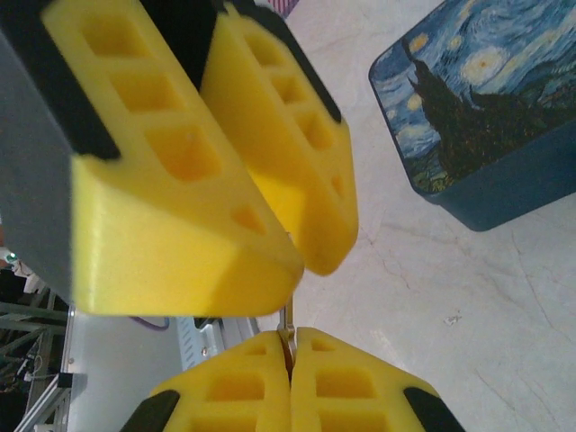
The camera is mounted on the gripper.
Next, the distance between the box @ (477, 117) and the key @ (287, 322).
(a) 0.162 m
(b) 0.344 m
(a) 0.162 m
What is the depth value of the surface at (246, 324)?
(a) 0.380 m
(b) 0.046 m
(c) 0.188 m
(d) 0.093 m
(a) 0.380 m
Figure out the depth difference between the surface at (409, 52) and the closer key @ (287, 322)
(a) 0.071 m
(b) 0.148 m
(c) 0.103 m
(b) 0.148 m
Which is further into the scene, the box @ (477, 117) or the surface at (348, 146)?
(a) the surface at (348, 146)
(b) the box @ (477, 117)
(b) the box @ (477, 117)
Estimate the distance from the camera to the surface at (503, 150).
(a) 0.085 m
(b) 0.171 m
(c) 0.043 m
(b) 0.171 m
Am I right that the surface at (555, 180) is closer to the camera than the surface at (360, 194), or not?
(a) Yes
(b) No
(a) Yes
